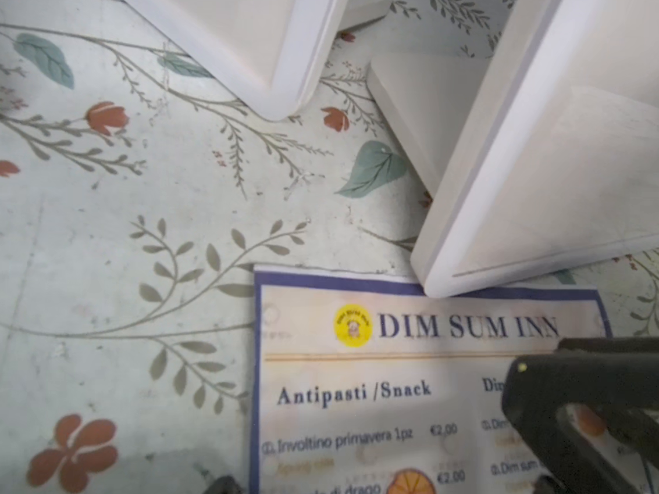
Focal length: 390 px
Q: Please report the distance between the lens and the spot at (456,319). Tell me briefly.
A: Seen from the camera, the spot at (456,319) lies at a depth of 135 mm.
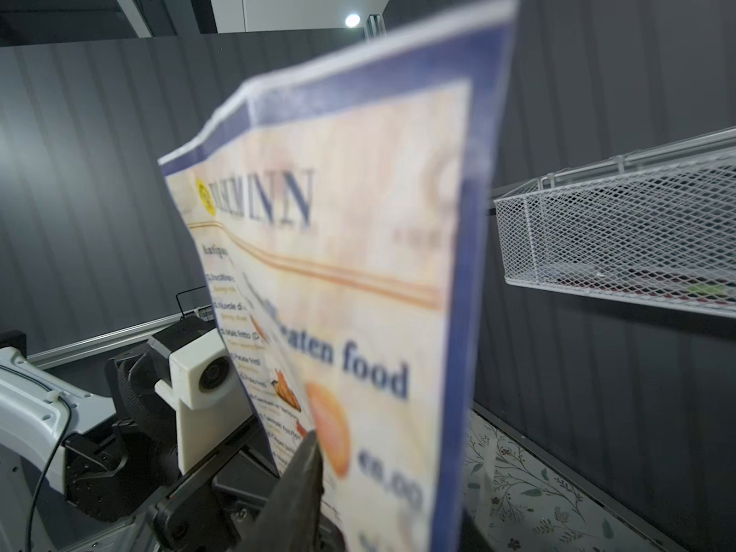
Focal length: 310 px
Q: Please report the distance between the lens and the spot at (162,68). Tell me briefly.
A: Seen from the camera, the spot at (162,68) lies at a depth of 636 mm.
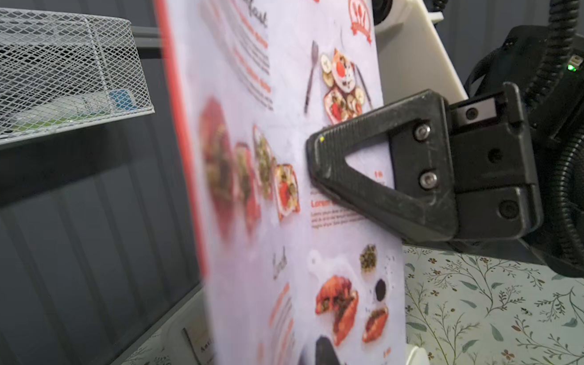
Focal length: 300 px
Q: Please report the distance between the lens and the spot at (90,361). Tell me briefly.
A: Seen from the camera, the spot at (90,361) lies at a depth of 472 mm.
